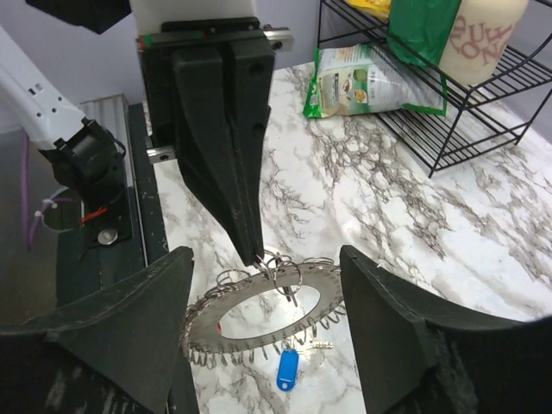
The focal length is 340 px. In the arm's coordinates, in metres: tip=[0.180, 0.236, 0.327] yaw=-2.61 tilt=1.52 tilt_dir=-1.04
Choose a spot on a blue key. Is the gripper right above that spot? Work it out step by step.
Blue key: pixel (286, 379)
Where the gripper would land: (276, 386)
Offset right in the picture: about 0.013 m
Offset up in the picture: about 0.007 m
Picture right, in the arm's axes = (cos(yaw), sin(yaw)) = (cos(-2.61), sin(-2.61)) = (-0.862, -0.507)
Picture up, in the arm's axes = (-sin(yaw), cos(yaw)) = (0.507, -0.862)
Move = offset right * picture right + offset up * picture up = 0.013 * (-0.862, -0.507) + 0.007 * (0.507, -0.862) = (-0.008, -0.013) m
Goal = tip + move = (0.180, 0.236) + (-0.008, -0.013) = (0.172, 0.223) m
Length of the move = sqrt((-0.008)^2 + (-0.013)^2) = 0.015 m
Lined up (within 0.02 m)? 0.015 < 0.02, so yes
